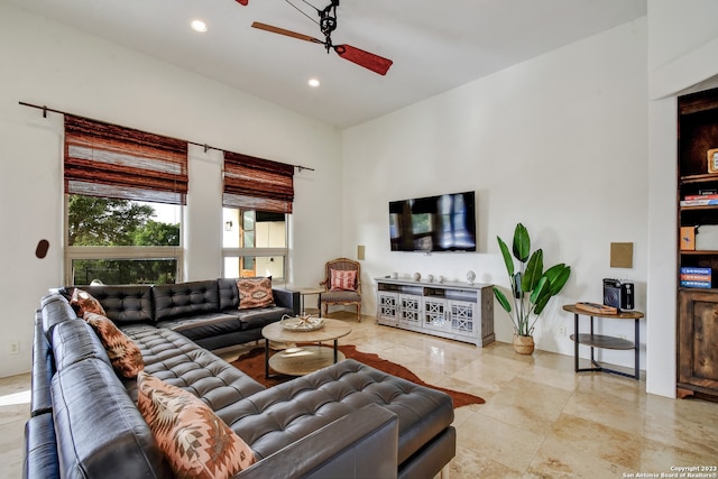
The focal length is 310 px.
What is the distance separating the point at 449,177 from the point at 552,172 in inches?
53.0

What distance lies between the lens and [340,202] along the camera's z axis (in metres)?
6.20

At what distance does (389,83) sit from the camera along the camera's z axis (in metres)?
4.45

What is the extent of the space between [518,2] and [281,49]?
251 centimetres

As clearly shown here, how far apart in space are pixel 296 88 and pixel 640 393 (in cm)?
518

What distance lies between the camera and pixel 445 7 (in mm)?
3014

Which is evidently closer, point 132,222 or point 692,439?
point 692,439

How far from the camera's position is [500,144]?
4152mm

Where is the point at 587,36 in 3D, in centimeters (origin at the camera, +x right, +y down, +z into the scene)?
(252, -224, 346)

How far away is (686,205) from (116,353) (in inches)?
170

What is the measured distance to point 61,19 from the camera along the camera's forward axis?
3.25m

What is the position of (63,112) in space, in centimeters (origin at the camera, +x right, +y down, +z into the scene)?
(-308, -132, 328)

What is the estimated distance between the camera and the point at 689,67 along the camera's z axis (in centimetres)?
235

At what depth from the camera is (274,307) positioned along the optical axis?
3.99 meters

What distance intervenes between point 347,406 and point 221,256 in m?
3.56

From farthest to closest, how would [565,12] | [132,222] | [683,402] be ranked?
[132,222], [565,12], [683,402]

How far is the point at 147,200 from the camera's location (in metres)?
3.84

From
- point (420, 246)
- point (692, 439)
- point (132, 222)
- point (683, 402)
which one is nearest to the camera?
point (692, 439)

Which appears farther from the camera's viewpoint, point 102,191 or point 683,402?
point 102,191

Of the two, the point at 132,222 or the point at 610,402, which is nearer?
the point at 610,402

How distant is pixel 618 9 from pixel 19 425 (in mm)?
6084

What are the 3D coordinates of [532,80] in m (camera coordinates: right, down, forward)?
(2.14, -1.97, 3.89)

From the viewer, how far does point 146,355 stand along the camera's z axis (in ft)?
7.71
